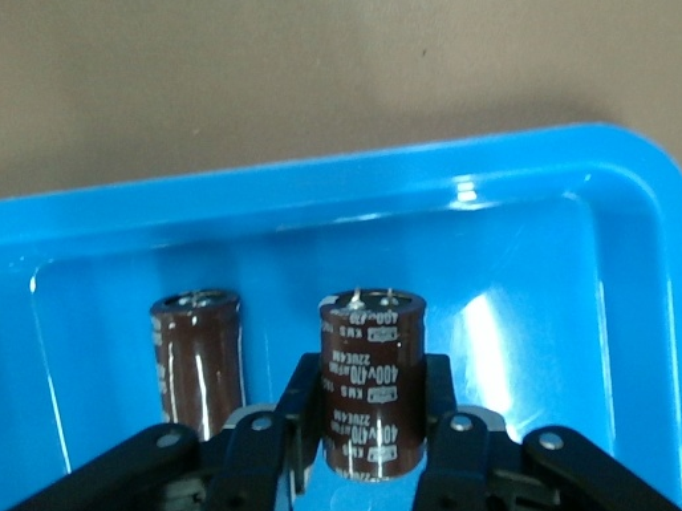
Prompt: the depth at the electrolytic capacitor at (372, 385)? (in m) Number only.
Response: 0.13

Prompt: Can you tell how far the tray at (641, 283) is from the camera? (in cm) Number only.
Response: 18

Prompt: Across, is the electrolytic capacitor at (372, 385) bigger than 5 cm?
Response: No.

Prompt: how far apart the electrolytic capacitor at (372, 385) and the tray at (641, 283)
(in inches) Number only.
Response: 4

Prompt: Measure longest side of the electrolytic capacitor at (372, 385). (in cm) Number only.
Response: 5

